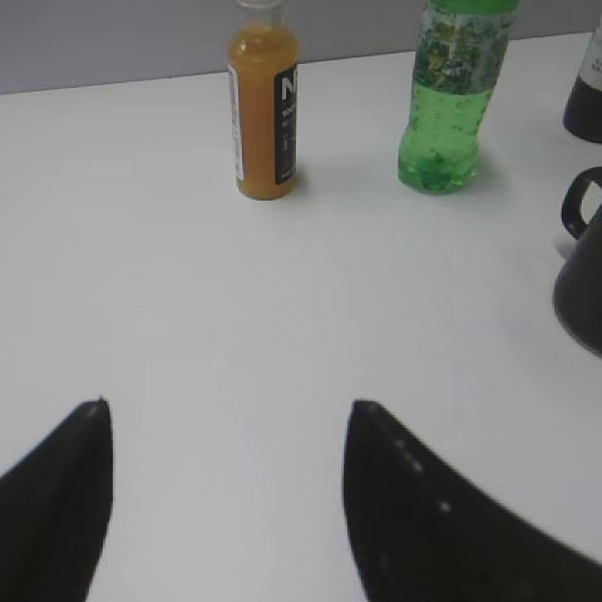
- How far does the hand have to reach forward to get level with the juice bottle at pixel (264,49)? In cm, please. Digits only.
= 32.6
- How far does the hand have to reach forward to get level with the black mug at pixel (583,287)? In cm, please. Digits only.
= 22.9
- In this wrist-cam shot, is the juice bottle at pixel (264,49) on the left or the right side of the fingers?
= right
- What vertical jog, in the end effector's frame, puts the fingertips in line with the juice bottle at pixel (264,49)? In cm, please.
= 7.4 up
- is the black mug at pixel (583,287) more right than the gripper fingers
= Yes
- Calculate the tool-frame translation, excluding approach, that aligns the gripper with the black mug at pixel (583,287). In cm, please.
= 20.5 right; 5.3 down
